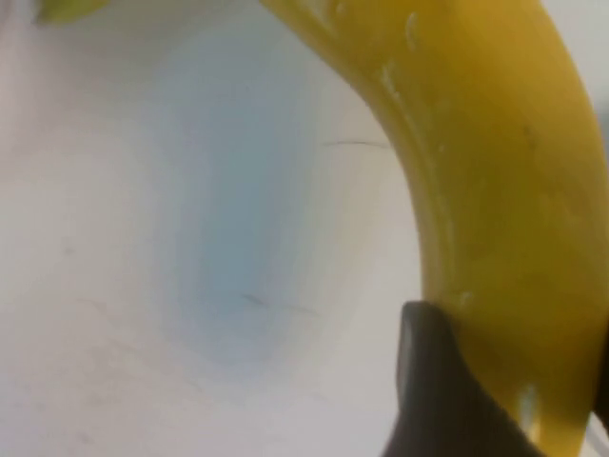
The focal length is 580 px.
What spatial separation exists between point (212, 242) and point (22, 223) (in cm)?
7.6

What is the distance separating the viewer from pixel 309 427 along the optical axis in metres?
0.24

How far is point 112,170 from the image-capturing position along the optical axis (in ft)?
0.75

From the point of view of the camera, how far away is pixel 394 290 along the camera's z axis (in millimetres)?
235

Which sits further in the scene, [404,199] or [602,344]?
[404,199]

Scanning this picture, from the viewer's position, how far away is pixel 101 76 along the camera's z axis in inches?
8.84

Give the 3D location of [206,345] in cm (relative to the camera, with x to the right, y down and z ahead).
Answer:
(-4.0, 4.3, 23.8)

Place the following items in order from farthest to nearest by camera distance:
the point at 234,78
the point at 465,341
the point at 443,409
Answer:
the point at 234,78, the point at 465,341, the point at 443,409

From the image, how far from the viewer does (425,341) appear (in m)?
0.10

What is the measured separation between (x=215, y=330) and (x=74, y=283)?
60 millimetres

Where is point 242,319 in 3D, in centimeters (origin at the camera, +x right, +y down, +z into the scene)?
(-2.5, 3.2, 23.6)

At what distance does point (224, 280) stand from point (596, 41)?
0.17m

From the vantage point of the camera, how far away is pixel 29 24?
0.22 metres

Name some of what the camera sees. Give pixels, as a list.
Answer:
- held banana [495,190]

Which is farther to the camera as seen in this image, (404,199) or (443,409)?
(404,199)

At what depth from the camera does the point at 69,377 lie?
0.795 ft

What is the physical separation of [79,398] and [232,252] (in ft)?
0.29

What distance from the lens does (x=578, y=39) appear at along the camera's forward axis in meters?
0.21
